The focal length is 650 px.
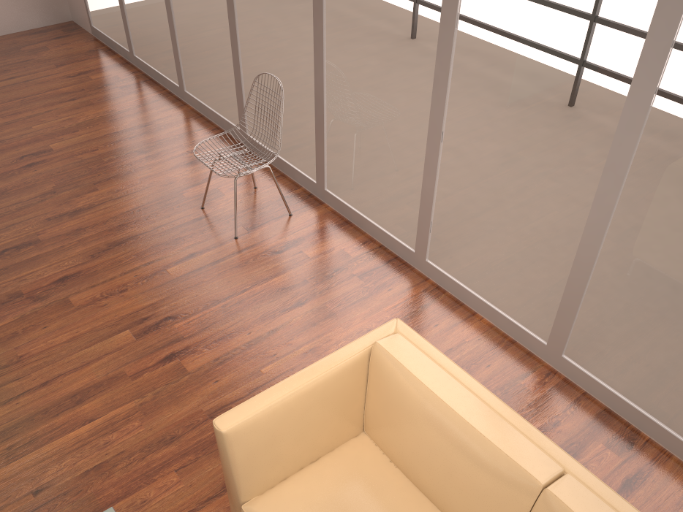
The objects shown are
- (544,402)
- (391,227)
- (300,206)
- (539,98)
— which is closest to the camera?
(539,98)

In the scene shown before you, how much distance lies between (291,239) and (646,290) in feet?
7.46

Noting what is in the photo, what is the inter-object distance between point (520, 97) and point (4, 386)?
2916 mm

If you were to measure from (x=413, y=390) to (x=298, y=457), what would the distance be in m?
0.54

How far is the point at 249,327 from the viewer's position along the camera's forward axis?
3657 mm

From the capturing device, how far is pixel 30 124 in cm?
559

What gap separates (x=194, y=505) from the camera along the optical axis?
2755mm

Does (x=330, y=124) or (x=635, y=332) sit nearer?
(x=635, y=332)

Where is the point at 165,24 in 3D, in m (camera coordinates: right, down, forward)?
(-1.48, -1.94, 5.65)

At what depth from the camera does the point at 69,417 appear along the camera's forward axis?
3135 millimetres

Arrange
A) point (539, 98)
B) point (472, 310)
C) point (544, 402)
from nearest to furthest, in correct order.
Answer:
point (539, 98), point (544, 402), point (472, 310)

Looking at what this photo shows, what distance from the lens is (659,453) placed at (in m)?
3.00

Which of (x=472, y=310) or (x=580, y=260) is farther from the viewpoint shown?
(x=472, y=310)

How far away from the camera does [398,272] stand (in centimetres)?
407

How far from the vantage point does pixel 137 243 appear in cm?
428

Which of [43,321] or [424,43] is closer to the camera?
[424,43]

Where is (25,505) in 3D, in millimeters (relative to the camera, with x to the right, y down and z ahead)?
(-1389, 1097, 2745)

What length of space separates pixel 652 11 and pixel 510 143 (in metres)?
0.86

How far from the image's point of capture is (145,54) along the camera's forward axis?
625 cm

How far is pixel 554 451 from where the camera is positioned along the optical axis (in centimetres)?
206

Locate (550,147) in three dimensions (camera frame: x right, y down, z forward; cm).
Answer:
(93, -48, 294)

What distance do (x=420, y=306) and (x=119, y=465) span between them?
1.87 meters

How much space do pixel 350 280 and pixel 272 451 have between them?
1.81m
